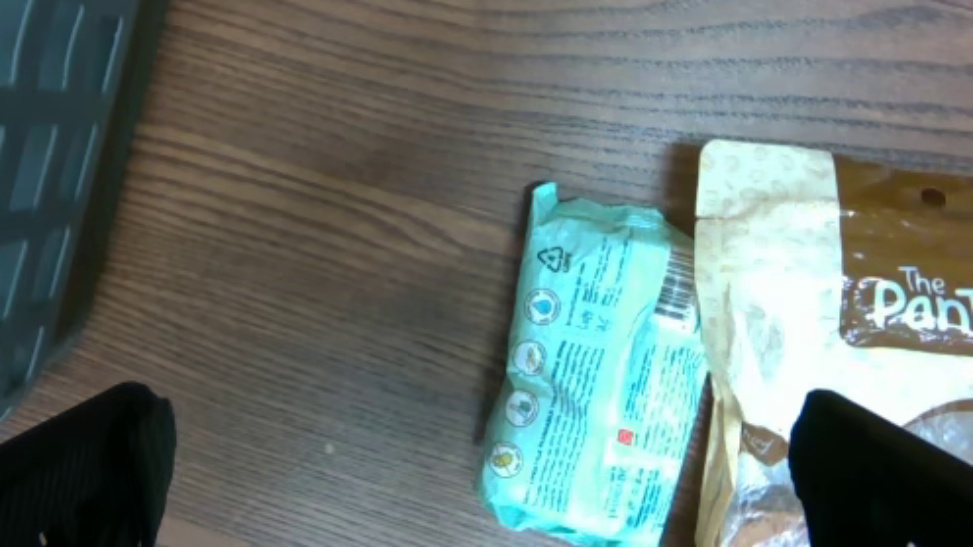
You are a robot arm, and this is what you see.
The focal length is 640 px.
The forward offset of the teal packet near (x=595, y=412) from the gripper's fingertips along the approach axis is 0.098 metres.
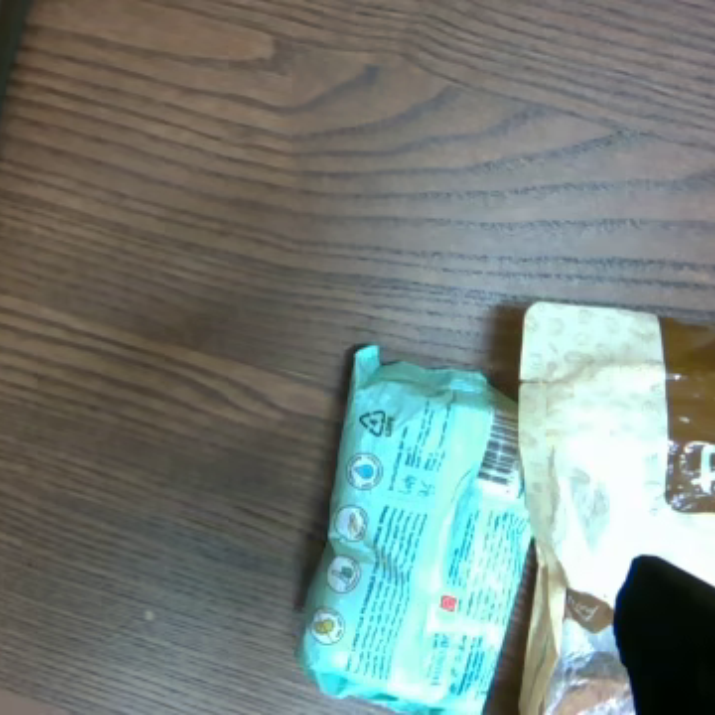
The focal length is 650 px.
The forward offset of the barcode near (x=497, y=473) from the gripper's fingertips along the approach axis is 0.115 metres.
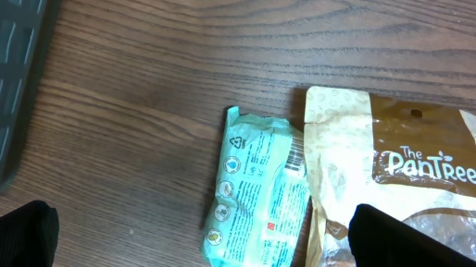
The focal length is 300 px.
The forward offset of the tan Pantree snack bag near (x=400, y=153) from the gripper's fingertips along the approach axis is 0.091 metres.
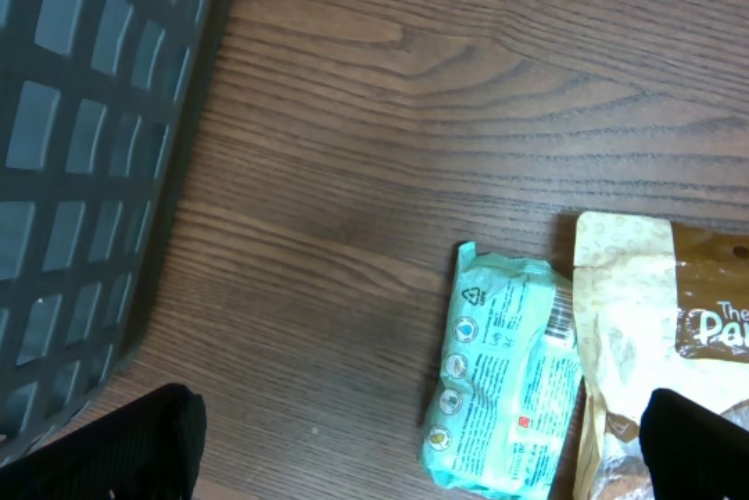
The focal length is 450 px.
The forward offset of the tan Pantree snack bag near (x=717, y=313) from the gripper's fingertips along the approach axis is 0.091 metres.
